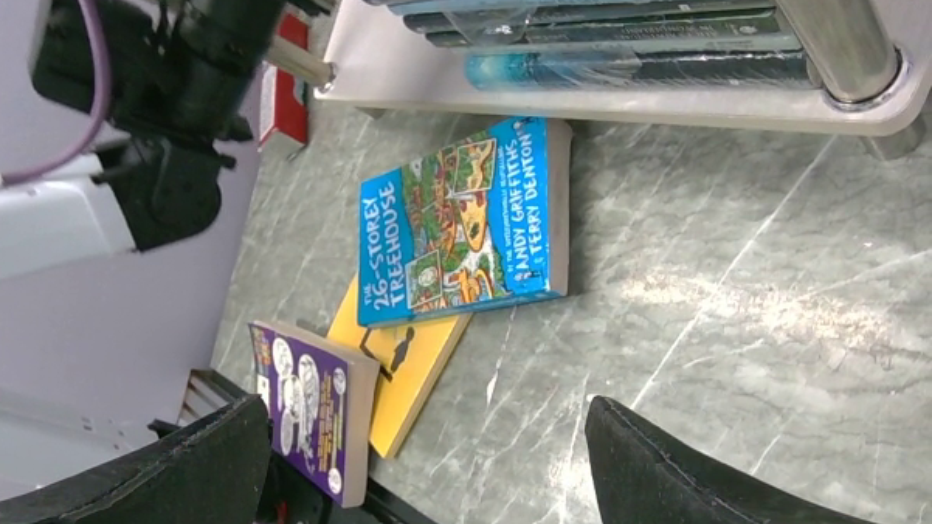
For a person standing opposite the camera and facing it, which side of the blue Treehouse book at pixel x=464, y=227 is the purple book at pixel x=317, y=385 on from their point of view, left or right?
right
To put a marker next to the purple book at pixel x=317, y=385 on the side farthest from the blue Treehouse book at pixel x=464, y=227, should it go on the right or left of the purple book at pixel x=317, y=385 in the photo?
left
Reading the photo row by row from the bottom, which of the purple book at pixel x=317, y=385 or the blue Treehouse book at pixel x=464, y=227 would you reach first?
the purple book
